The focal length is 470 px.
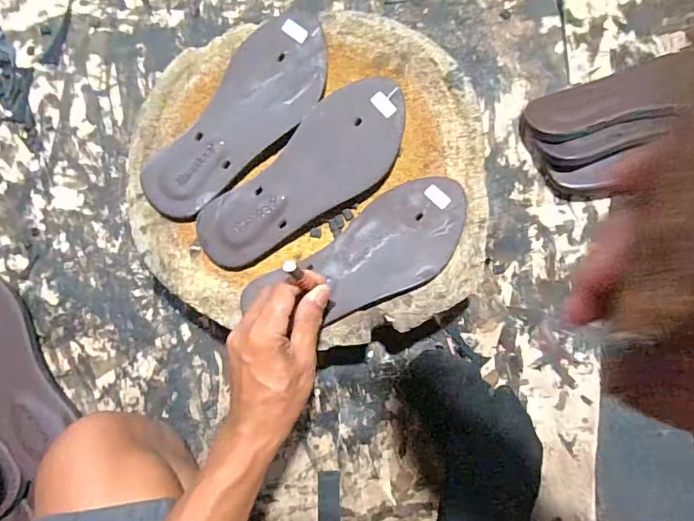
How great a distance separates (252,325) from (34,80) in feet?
1.512

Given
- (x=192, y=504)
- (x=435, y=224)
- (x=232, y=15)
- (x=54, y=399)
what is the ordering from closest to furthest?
(x=192, y=504), (x=435, y=224), (x=54, y=399), (x=232, y=15)

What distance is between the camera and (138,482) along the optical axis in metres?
0.394

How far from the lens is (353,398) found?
52.0 centimetres

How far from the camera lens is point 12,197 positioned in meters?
0.557

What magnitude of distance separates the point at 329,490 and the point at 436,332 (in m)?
0.210

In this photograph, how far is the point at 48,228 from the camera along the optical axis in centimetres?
55.3

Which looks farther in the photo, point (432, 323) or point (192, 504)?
point (432, 323)

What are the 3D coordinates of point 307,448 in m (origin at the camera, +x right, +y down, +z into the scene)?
(-0.044, 0.209, 0.519)

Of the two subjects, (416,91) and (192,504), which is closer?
(192,504)

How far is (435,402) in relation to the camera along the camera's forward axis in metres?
0.527

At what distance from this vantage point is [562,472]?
50.5 centimetres

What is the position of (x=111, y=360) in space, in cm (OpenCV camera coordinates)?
(-26.8, 11.4, 53.3)

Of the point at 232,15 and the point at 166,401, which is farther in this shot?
the point at 232,15

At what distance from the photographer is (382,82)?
45.8cm

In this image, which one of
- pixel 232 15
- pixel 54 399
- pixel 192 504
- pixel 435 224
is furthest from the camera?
pixel 232 15

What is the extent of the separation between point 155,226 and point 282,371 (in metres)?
0.214

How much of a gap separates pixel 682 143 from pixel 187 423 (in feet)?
1.740

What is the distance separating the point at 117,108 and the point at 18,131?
0.402ft

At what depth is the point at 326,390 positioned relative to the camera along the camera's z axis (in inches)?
20.40

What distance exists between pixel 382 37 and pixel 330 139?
0.124m

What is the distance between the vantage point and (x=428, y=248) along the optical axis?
46.3 cm

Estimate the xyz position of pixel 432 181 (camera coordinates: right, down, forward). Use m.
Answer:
(0.087, -0.080, 0.472)
